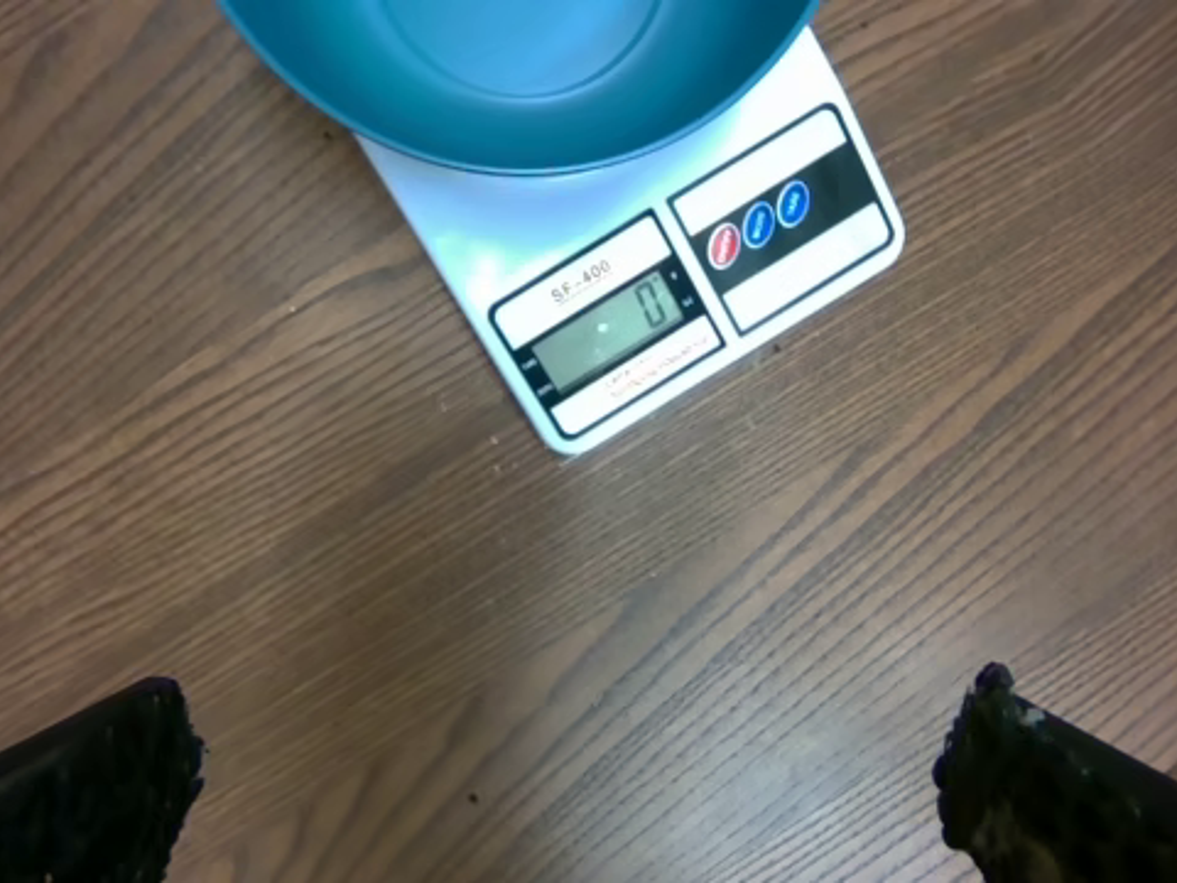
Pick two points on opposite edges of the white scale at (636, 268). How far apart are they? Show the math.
Real span ≈ 15.2 cm
Opposite edges: (459, 306), (835, 78)
Apparent span = √((835 - 459)² + (306 - 78)²) = 440 px
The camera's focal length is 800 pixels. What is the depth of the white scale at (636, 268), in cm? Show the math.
Distance from the camera = focal length × real span / apparent span = 800 × 15.2 / 440 = 27.6 cm
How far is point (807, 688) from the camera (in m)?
0.320
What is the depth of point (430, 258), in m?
0.290
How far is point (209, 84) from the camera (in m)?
0.279
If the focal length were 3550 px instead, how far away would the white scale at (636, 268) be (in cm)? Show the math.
Distance from the camera = focal length × real span / apparent span = 3550 × 15.2 / 440 = 122.6 cm
